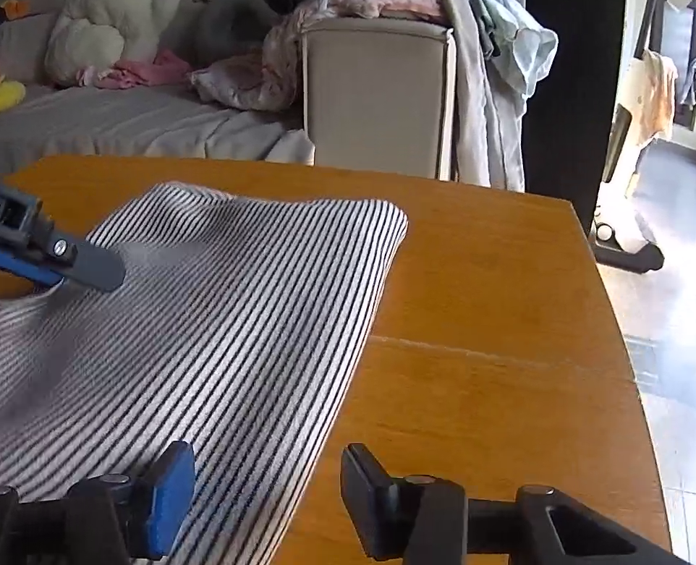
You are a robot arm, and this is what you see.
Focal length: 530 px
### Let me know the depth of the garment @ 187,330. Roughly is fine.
22cm

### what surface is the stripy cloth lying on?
a brown wooden table

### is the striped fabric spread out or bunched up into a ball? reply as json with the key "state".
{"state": "spread out"}

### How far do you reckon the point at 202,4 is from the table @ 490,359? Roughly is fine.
147cm

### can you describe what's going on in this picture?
a striped black and white cloth is lying on a wooden table, with dark gripper parts showing at the left and along the bottom. behind it there's a sofa or bed piled with soft toys and clothes. on the right you can see a bright, light-coloured floor.

